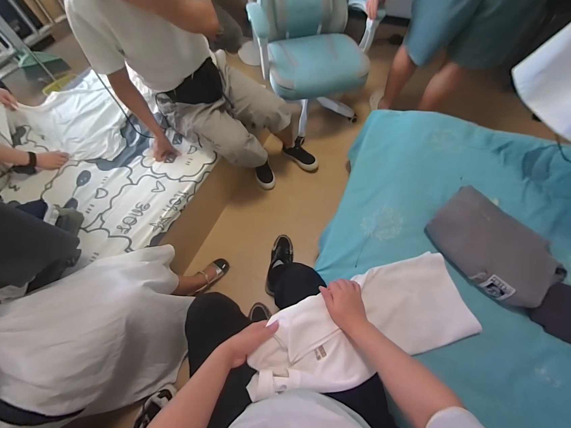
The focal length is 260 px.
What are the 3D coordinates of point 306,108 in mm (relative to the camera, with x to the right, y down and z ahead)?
(146, -718, 1771)

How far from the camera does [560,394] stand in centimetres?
69.3

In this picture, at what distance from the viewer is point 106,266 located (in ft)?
2.92

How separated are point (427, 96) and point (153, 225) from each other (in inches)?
67.49

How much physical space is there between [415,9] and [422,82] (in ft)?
1.36

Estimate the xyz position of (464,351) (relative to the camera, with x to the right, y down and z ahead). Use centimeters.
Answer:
(52.0, 39.9, 75.4)

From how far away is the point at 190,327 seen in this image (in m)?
0.71

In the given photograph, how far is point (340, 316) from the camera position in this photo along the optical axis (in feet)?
2.10

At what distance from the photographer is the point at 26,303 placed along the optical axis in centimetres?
80.1

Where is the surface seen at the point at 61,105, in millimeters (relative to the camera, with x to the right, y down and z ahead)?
(-1209, -587, 1407)

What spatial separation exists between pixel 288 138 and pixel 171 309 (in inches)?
43.31

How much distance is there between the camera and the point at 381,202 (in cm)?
99.7

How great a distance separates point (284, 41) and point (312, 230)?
4.120 ft

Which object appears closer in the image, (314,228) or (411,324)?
(411,324)

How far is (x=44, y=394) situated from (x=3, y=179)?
985 millimetres

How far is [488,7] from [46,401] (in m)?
2.00

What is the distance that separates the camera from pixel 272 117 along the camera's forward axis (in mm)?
1192

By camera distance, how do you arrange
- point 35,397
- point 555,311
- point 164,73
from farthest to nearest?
point 164,73, point 555,311, point 35,397

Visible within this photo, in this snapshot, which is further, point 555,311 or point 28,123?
point 28,123

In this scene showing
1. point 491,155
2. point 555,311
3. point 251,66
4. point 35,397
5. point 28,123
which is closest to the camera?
point 35,397

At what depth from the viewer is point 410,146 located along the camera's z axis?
113.5 cm

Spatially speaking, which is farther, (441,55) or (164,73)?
(441,55)

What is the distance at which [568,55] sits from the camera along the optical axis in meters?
0.79
